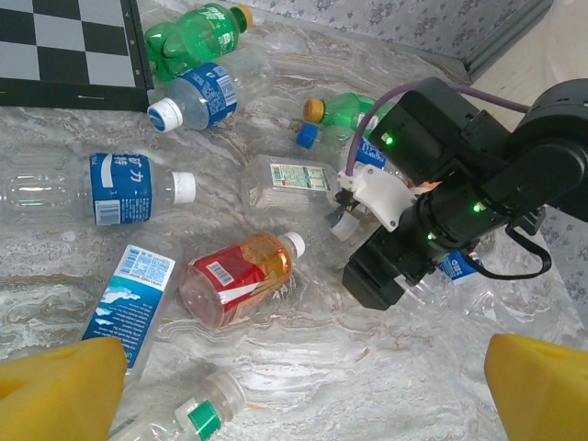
Prompt: Is the pixel column number of the green bottle at [194, 35] higher than that of the image's centre column?
Response: no

Prompt: Suppose the blue-labelled bottle at [120, 188] gets packed so it sits right over the red-labelled bottle at [237, 277]. In the photo, does the blue-labelled bottle at [120, 188] move right or left?
Response: right

Prompt: Tapping the green bottle at [194, 35] on its left edge sends it which way, toward the centre or away from the centre of the image?
Response: toward the centre

Prompt: Compared with the red-labelled bottle at [237, 277], does the green bottle at [194, 35] have more room between it and the photo's bottom edge?
Response: yes

Prompt: For someone facing the camera, would it be right to tell them the red-labelled bottle at [237, 277] is on their right compared to the blue-labelled bottle at [120, 188]?
Response: no

Prompt: Reading the image from its top edge downward, does the green bottle at [194, 35] come before the red-labelled bottle at [237, 277]?
Response: yes

